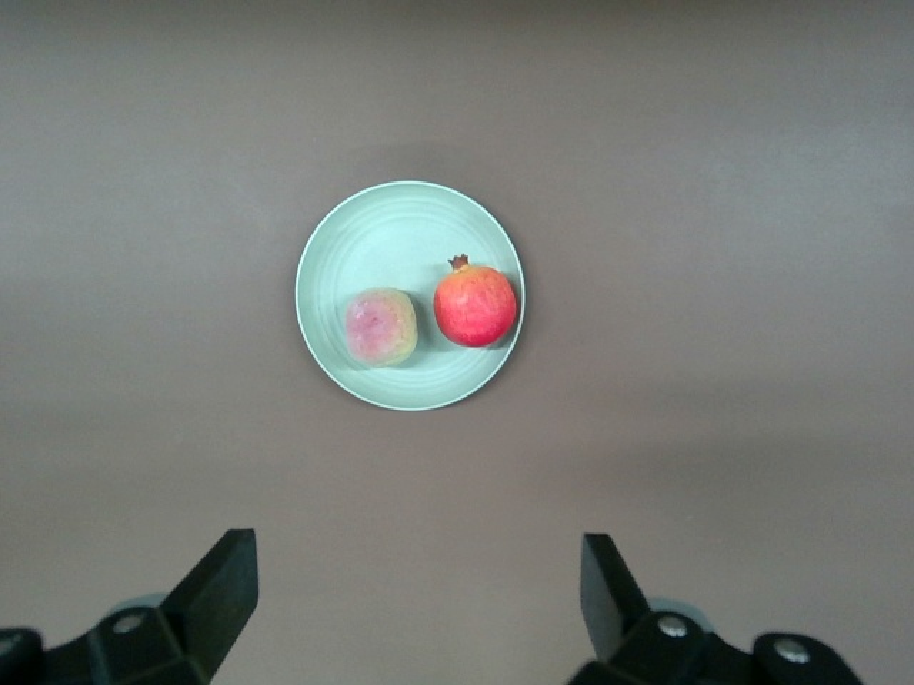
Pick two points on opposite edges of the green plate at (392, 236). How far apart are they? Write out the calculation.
Actual size: about 22.7 cm
Opposite edges: (410, 181), (410, 410)
Size in the image = 410 - 181 = 229 px
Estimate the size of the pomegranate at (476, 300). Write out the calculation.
Actual size: about 7.6 cm
Opposite edges: (456, 343), (492, 268)
Size in the image = sqrt((492 - 456)^2 + (343 - 268)^2) = 83 px
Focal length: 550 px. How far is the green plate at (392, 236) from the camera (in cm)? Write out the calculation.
Depth = focal length * actual size / size in the image = 550 * 22.7 / 229 = 54.5 cm
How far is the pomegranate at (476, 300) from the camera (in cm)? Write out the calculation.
Depth = focal length * actual size / size in the image = 550 * 7.6 / 83 = 50.4 cm
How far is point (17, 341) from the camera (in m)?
0.587
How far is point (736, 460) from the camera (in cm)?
57.8
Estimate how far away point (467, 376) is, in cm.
56.0
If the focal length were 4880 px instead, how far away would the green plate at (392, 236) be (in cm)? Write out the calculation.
Depth = focal length * actual size / size in the image = 4880 * 22.7 / 229 = 483.7 cm
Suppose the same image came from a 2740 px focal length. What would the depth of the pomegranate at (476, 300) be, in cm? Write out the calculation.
Depth = focal length * actual size / size in the image = 2740 * 7.6 / 83 = 250.9 cm
